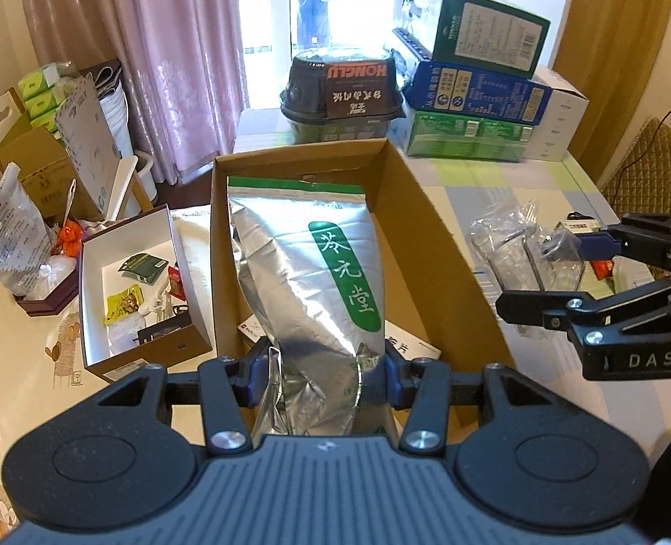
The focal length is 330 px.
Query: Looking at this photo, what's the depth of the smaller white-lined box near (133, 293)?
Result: 66.3 cm.
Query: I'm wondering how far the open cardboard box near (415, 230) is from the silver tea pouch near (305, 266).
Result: 24.9 cm.
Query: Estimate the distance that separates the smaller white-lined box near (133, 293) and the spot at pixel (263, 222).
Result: 68.0 cm.
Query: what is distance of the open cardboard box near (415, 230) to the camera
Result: 35.8 cm.
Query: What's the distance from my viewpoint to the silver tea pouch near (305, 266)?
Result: 13.4 cm.
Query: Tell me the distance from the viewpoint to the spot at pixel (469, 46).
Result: 39.1 cm.
